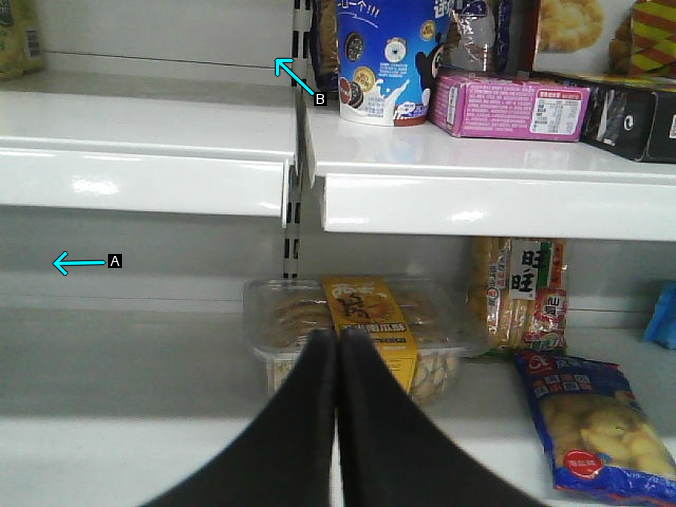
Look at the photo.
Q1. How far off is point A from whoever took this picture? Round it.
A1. 65 centimetres

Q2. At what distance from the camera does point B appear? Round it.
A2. 58 centimetres

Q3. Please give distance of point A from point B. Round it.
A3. 37 centimetres

